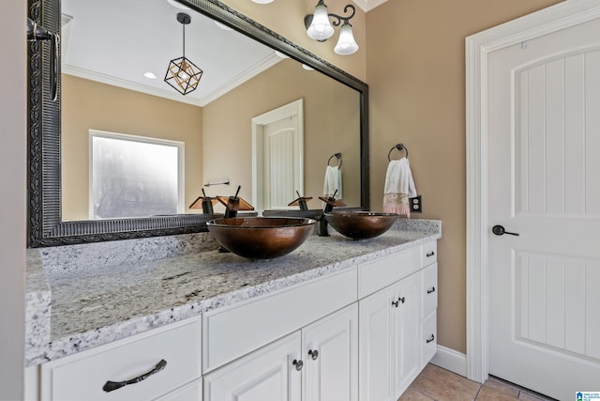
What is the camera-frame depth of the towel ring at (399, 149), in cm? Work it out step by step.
Opposite edges: (387, 153), (408, 153)
Actual span parallel to the image plane ~ 14.7 cm
Span in the image = 408 - 387 = 21 px
Focal length ~ 290 px
Distance from the camera = focal length * actual span / span in the image = 290 * 14.7 / 21 = 203.0 cm
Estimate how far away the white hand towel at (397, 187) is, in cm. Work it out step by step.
Opposite edges: (404, 157), (398, 214)
Actual span parallel to the image plane ~ 38.7 cm
Span in the image = sqrt((404 - 398)**2 + (214 - 157)**2) = 57 px
Distance from the camera = focal length * actual span / span in the image = 290 * 38.7 / 57 = 196.9 cm
